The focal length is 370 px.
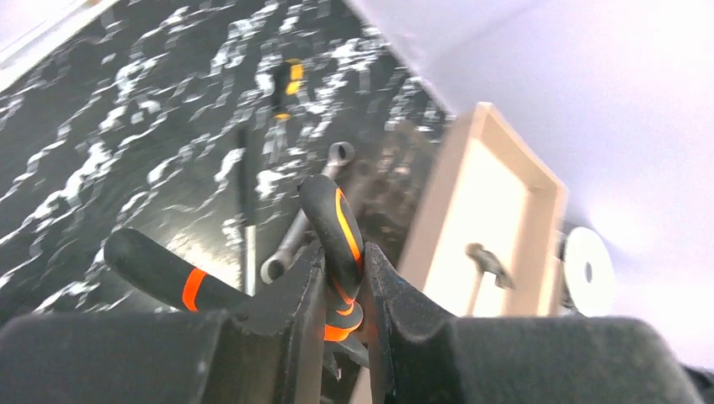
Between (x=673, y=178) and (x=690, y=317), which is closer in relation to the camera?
(x=673, y=178)

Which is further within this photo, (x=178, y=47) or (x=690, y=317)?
(x=690, y=317)

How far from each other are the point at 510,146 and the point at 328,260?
0.356m

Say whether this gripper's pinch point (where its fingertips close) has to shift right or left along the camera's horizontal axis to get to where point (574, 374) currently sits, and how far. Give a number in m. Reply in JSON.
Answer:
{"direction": "right", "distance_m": 0.021}

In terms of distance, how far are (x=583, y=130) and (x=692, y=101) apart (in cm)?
14.1

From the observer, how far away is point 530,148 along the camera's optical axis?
706 mm

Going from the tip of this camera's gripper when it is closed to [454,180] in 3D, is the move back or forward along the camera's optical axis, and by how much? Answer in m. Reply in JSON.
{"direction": "forward", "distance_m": 0.193}

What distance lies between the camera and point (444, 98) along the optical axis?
27.29 inches

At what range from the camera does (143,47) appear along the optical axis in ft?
1.367

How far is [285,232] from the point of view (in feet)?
1.582

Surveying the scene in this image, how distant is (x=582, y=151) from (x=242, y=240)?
2.007 ft

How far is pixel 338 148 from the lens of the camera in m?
0.545

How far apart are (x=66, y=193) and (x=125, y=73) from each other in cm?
14.6

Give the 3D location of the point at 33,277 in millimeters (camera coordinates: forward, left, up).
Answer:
(334, 295, -67)

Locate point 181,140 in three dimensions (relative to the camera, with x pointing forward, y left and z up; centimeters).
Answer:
(42.6, 19.9, 7.7)

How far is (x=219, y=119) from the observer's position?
45.4 cm

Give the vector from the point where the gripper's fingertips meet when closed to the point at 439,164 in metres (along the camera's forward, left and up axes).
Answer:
(0.225, -0.093, 0.060)

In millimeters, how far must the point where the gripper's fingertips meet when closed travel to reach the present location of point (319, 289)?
51

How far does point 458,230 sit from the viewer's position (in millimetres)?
383

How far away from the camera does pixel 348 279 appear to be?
0.131m

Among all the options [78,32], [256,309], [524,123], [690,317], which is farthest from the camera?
[690,317]

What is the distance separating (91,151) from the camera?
0.374m

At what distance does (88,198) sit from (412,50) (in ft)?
1.755

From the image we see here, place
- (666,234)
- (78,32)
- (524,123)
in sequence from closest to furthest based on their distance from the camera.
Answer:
1. (78,32)
2. (524,123)
3. (666,234)

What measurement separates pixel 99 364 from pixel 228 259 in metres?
0.427

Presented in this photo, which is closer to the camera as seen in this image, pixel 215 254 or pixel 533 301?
pixel 533 301

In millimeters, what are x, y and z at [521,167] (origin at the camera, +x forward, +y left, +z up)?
(436, -206, 46)
